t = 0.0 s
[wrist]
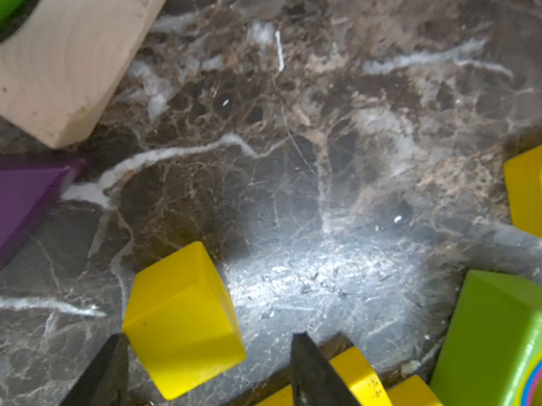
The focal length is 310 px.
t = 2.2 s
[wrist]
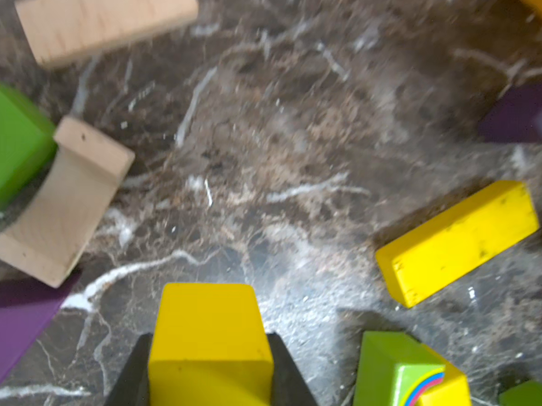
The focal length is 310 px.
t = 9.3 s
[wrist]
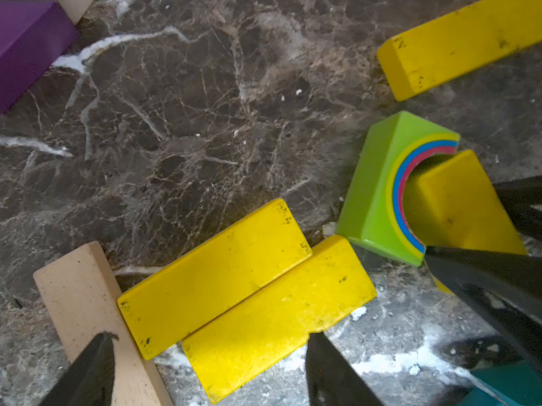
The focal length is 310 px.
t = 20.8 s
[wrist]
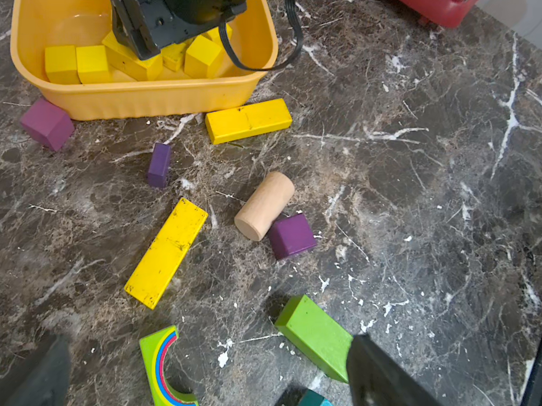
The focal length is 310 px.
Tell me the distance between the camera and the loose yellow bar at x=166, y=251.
10.2 in.
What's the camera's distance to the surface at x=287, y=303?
11.5 in.
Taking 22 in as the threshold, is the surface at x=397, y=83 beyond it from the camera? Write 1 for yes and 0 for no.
0
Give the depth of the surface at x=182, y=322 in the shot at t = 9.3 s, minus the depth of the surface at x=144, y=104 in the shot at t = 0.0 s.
1.6 in.
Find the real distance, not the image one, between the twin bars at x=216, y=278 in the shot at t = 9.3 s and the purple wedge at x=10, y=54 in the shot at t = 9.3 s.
5.3 in.
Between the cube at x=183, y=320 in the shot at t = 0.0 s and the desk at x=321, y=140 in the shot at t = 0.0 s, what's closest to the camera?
The cube.
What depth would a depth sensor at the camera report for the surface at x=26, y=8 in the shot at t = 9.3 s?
4.4 in.
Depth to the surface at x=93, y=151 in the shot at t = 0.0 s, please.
3.9 in.
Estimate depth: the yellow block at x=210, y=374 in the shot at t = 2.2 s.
3.0 in.
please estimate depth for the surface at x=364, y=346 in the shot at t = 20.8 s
3.8 in.
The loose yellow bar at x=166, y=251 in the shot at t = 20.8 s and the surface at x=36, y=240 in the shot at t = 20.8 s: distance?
4.5 in.
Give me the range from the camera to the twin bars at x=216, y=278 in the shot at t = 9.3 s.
5.7 in.
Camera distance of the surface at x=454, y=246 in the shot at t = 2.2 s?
7.8 in.
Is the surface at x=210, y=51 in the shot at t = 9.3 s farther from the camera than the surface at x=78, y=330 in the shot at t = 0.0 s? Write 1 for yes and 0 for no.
1
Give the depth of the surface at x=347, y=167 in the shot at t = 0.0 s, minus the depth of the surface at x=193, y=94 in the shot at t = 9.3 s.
-1.1 in.
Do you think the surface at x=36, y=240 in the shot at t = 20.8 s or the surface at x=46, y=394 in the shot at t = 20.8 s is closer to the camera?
The surface at x=46, y=394 in the shot at t = 20.8 s.
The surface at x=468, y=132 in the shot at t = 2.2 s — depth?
8.2 in.
